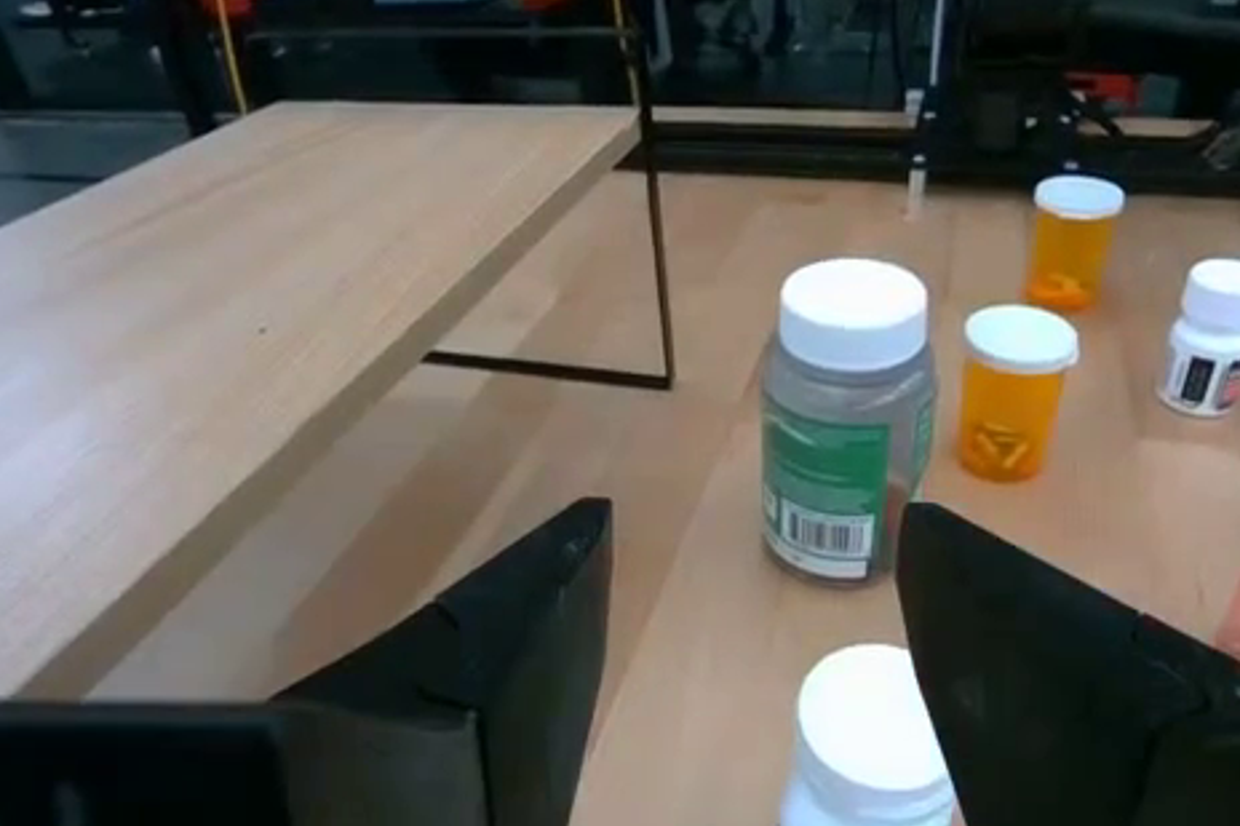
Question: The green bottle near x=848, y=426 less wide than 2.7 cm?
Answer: No

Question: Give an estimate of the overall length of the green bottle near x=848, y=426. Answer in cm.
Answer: Looks like 12.6 cm.

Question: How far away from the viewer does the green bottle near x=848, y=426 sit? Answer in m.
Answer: Looks like 0.302 m.

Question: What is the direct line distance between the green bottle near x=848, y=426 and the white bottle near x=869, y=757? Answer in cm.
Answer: Roughly 13.0 cm.

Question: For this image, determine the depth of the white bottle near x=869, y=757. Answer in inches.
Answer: Roughly 7.7 in.

